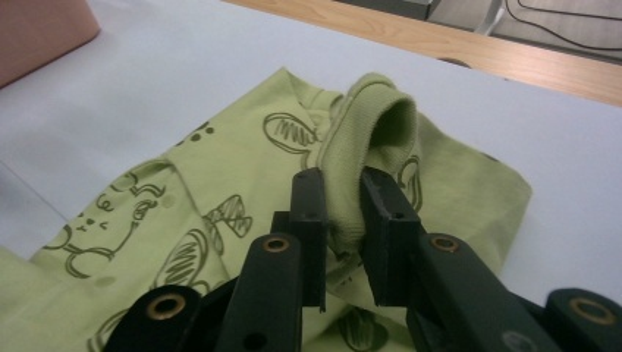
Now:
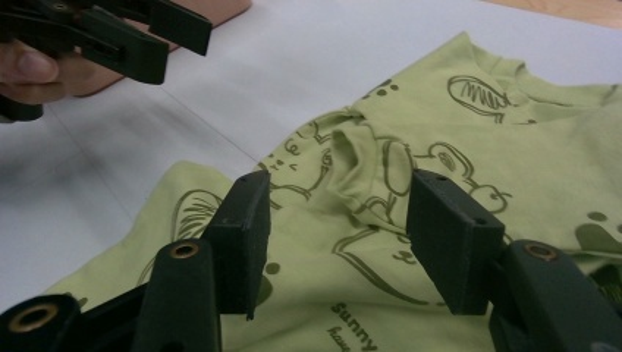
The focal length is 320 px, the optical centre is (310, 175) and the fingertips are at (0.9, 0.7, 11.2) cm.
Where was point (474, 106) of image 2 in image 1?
[285, 144]
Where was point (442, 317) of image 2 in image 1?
out of view
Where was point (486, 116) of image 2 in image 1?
[295, 154]
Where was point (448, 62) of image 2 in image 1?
[267, 99]
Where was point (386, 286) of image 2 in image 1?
out of view
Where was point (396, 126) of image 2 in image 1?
[207, 173]
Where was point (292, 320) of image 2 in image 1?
out of view
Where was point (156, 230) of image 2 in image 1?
out of view
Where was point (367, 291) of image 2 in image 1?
out of view
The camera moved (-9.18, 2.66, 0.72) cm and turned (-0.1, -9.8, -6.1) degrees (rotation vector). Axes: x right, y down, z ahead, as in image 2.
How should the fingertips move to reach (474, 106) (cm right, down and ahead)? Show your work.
In image 1: (285, 144)
Lens distortion: small
Without the rotation = (285, 144) rotated by (0.1, 9.8, 6.1) degrees = (343, 144)
Disparity in x = 343 − 474 = -131 px
Pixels from centre = 343 − 310 = 33 px
Depth = (focal length × move right − pixels from centre × move ahead) ÷ disparity = (320 × (-9.18) − 33 × 0.72) ÷ (-131) = (-2937.6 − 23.76) ÷ (-131) = -2961.36 ÷ (-131) = 22.6 cm
Right of the camera = (x − centre x) × depth ÷ focal length = (474 − 310) × 22.6 ÷ 320 = 11.6 cm
Down from the camera = (y − centre y) × depth ÷ focal length = (106 − 175) × 22.6 ÷ 320 = -4.9 cm
Offset = (right, down, depth) − fingertips = (11.6, -4.9, 22.6) − (0.9, 0.7, 11.2) = (10.7, -5.6, 11.4) cm
Would closing now pinch that exact spot? no
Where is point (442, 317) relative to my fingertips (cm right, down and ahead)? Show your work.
In image 1: out of view, so can't triangulate
Depth by eye ≈ 14.1 cm
Right of the camera = (x − centre x) × depth ÷ focal length = (442 − 310) × 14.1 ÷ 320 = 5.8 cm
Down from the camera = (y − centre y) × depth ÷ focal length = (317 − 175) × 14.1 ÷ 320 = 6.3 cm
Offset = (right, down, depth) − fingertips = (5.8, 6.3, 14.1) − (0.9, 0.7, 11.2) = (4.9, 5.6, 2.9) cm
Would closing now pinch that exact spot? no
